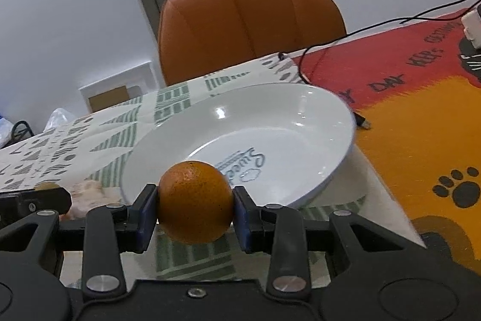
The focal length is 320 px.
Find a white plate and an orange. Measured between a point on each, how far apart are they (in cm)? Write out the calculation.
White plate: pixel (278, 140), depth ~ 30.1 cm
Orange: pixel (196, 196), depth ~ 12.1 cm
Difference across the image ~ 8.0 cm
Depth difference = 30.1 - 12.1 = 18.0 cm
Total distance = sqrt(difference across the image**2 + depth difference**2) = sqrt(8.0**2 + 18.0**2) = 19.7 cm
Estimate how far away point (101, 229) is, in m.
0.078
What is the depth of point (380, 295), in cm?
4.7
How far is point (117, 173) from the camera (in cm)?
35.5
